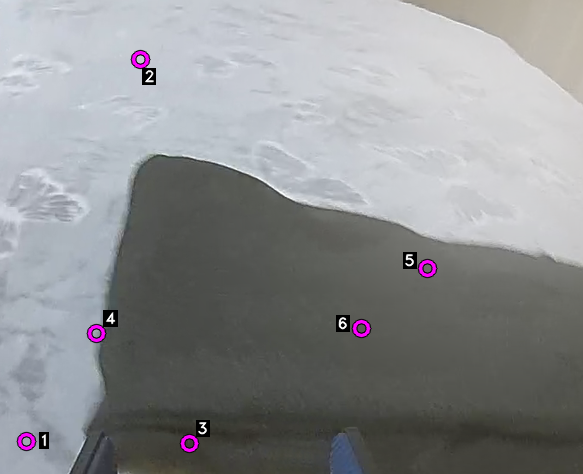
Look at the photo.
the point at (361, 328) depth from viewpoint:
0.273 meters.
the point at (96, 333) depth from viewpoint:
0.264 meters.
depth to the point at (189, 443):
0.214 meters.
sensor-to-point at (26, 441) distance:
0.203 meters.
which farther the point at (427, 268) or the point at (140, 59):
The point at (140, 59).
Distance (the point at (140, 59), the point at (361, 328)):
0.468 meters.
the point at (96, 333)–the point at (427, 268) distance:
0.206 meters.
